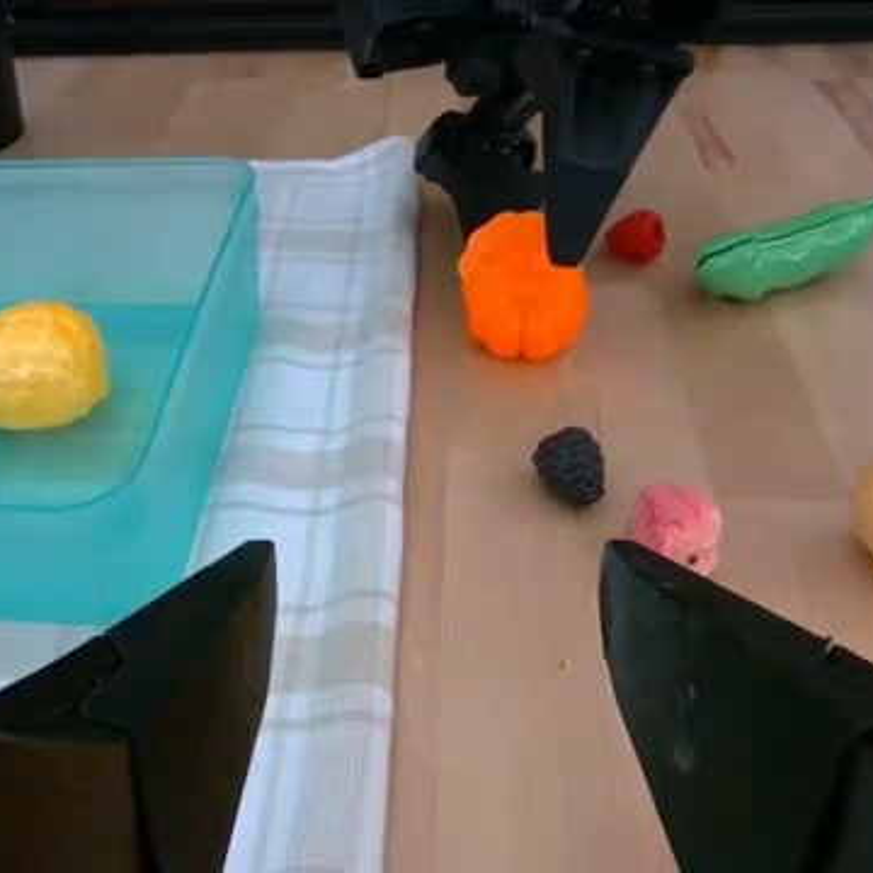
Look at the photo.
Operator: Going to the bumpy yellow fruit at pixel x=32, y=379 after the blackberry, would the gripper head right or left?
1: right
2: left
Robot: 2
Operator: Suppose the blackberry is dragged straight away from the bumpy yellow fruit at pixel x=32, y=379. Which way does it move in the camera's view, right or left?
1: right
2: left
Robot: 1
